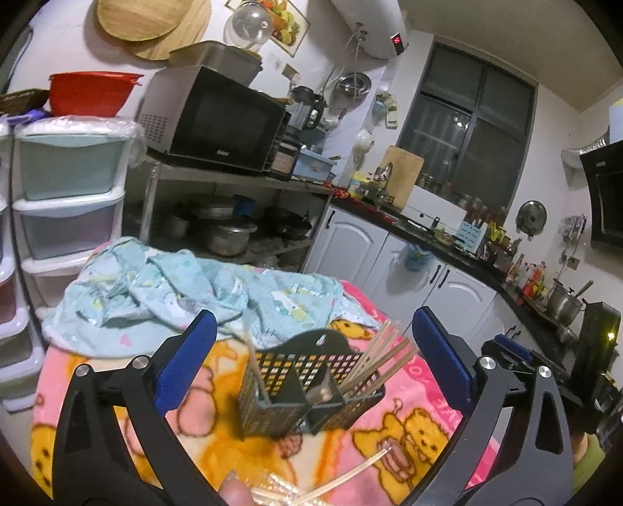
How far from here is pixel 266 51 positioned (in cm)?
90.0

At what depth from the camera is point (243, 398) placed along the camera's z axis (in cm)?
26.0

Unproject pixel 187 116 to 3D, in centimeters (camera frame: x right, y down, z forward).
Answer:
(-31.7, -33.7, 48.7)

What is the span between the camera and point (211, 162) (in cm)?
64.7

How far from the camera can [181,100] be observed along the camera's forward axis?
0.46 m

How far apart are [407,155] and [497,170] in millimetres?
840

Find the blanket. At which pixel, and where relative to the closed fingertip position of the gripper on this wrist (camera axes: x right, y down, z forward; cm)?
[413,436], offset (18.4, 30.4, 17.2)

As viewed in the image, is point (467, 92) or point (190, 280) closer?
point (190, 280)

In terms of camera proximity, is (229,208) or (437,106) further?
(437,106)

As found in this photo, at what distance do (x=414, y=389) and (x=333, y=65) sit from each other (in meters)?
1.86

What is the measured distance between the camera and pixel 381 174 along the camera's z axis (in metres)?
1.53

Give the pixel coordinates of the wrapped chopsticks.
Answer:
(331,483)

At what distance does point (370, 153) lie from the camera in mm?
1883

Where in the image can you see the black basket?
[308,389]

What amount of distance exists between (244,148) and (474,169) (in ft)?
6.17

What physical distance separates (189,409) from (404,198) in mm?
1916

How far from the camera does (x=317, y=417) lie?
25.5 centimetres

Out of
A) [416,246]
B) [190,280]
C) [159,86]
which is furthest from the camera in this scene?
[416,246]

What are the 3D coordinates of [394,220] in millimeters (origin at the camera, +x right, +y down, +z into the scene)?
(548, -185, 1515)

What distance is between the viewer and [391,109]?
1.71 m
